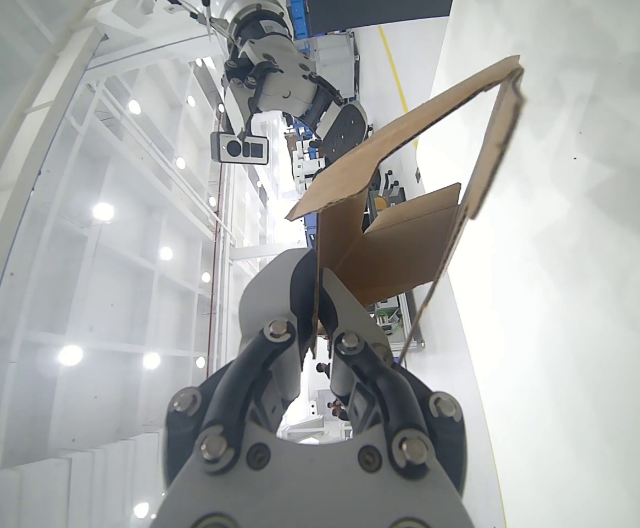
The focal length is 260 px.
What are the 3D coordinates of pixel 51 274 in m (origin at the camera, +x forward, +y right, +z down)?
(3.495, -3.893, 0.150)

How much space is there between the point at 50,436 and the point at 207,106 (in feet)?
23.503

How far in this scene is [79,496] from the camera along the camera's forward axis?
115.09 inches

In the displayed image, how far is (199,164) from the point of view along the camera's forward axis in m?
6.230

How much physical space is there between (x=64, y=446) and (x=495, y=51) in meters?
5.592

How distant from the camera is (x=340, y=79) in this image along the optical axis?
5.194 meters

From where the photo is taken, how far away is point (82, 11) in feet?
12.951

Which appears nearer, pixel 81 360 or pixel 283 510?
pixel 283 510

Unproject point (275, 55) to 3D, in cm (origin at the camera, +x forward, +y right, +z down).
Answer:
(24.4, -4.2, -19.5)

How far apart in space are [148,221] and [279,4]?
588.3 cm

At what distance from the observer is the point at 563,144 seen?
0.791ft

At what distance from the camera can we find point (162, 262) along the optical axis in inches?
204.45

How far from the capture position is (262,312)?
100 mm

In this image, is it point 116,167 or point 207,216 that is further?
point 207,216

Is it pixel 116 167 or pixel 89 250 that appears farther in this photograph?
pixel 116 167

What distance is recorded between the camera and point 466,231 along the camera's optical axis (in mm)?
456

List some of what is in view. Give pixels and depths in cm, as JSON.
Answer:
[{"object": "cardboard", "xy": [317, 304], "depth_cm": 11.7}]

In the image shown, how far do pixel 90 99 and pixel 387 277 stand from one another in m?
6.459
